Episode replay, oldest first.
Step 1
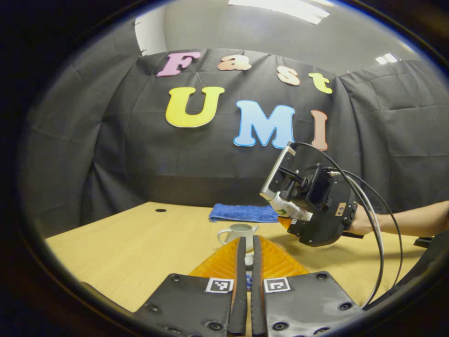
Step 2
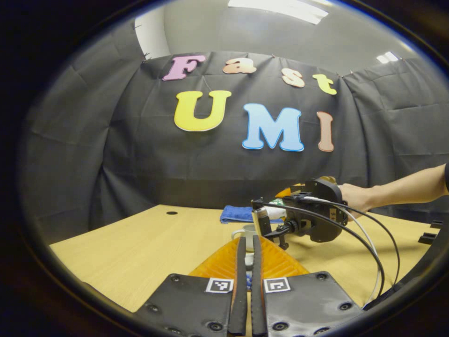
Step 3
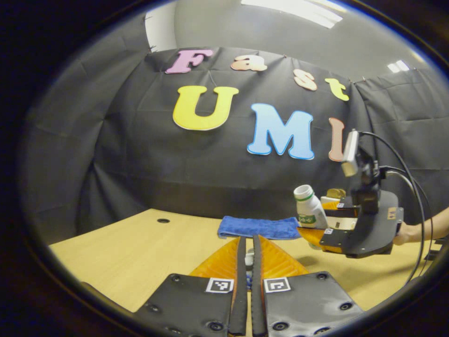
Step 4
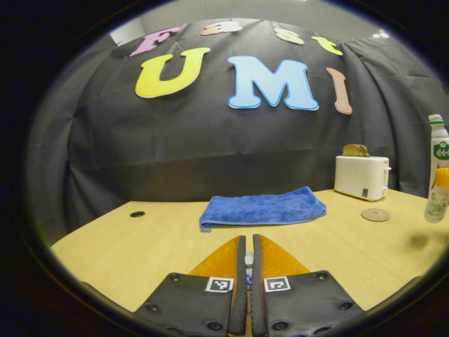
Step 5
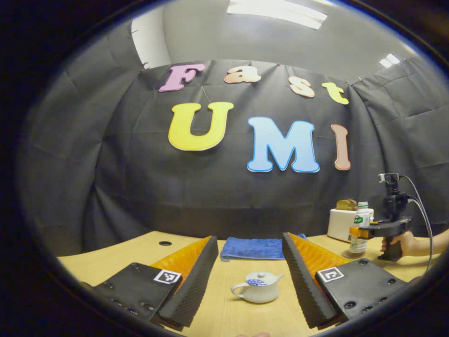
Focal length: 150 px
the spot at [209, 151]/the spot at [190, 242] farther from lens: the spot at [209, 151]
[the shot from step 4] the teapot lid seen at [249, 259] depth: 0.083 metres
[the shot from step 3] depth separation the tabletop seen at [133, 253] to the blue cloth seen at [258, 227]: 0.273 metres
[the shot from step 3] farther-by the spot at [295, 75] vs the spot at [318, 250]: 0.436 metres
